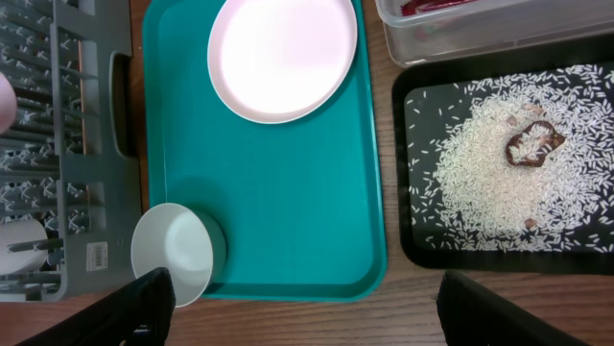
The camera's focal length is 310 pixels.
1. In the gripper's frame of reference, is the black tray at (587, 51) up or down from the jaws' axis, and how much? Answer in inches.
The TCP, moving up or down in gripper coordinates to center on the black tray at (587, 51), needs to go 2.1 in up.
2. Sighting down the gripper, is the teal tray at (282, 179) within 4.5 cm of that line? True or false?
false
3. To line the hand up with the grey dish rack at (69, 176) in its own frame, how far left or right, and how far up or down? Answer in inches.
To center the grey dish rack at (69, 176) on the tool axis, the gripper moves 10.8 in to the left and 3.2 in down.
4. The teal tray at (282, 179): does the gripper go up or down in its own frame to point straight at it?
In the tool frame, the vertical direction toward the teal tray at (282, 179) is down.
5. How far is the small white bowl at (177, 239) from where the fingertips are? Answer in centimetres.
The fingertips are 36.0 cm from the small white bowl at (177, 239).
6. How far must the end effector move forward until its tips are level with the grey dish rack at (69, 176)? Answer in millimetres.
That'd be 249 mm.
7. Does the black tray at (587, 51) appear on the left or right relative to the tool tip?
Right, no doubt.
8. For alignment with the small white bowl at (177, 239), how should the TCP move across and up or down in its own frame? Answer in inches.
The sideways and vertical offset from the gripper's axis to the small white bowl at (177, 239) is 6.6 in to the left and 7.1 in down.
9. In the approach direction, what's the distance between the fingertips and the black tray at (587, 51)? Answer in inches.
The black tray at (587, 51): 8.6 in.
